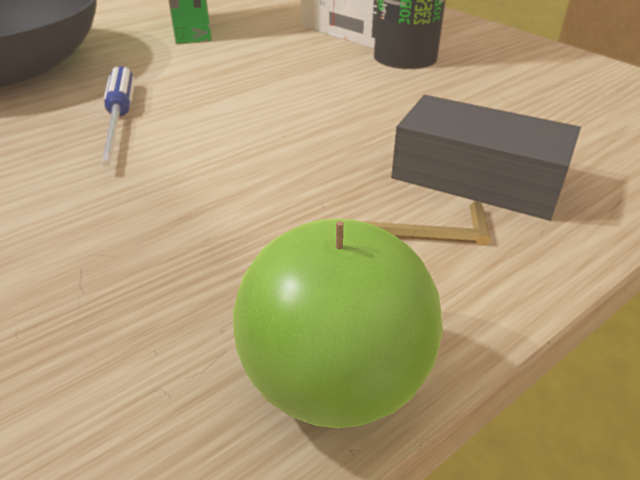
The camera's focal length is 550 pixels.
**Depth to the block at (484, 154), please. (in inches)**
12.3 inches.

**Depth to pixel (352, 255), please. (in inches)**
7.2 inches.

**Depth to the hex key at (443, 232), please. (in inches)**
11.8 inches.

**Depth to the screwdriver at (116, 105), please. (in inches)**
16.1 inches.

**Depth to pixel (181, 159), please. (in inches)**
14.6 inches.

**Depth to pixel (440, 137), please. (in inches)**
12.6 inches.

